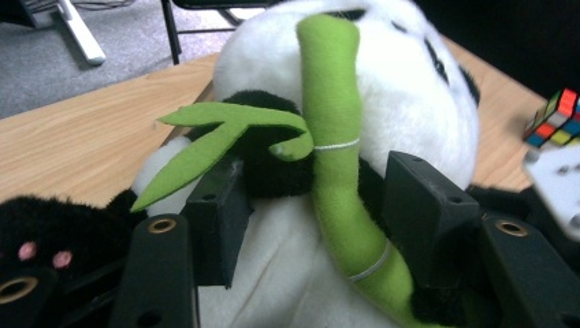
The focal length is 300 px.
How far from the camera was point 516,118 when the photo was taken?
0.42 m

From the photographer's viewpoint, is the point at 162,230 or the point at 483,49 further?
the point at 483,49

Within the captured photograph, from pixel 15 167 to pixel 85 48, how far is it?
1.30 m

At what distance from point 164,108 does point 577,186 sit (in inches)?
14.49

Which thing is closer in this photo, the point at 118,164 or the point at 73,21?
the point at 118,164

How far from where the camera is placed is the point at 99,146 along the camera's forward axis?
1.026ft

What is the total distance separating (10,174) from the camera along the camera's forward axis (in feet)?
0.93

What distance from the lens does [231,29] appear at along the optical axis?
1518mm

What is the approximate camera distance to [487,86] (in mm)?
457

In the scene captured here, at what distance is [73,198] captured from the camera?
0.28 m

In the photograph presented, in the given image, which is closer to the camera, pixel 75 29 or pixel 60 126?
pixel 60 126

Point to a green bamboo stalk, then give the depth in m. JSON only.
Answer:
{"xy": [335, 137], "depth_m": 0.114}

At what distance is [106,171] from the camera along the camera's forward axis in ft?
0.97

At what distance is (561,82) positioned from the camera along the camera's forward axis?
97.4cm

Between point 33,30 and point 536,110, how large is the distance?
76.08 inches

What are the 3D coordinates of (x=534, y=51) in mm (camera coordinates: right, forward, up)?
(827, 998, 384)

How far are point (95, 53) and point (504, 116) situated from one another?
1.51m

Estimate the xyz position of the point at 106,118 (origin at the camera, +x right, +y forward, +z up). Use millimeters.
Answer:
(-210, 336, 53)
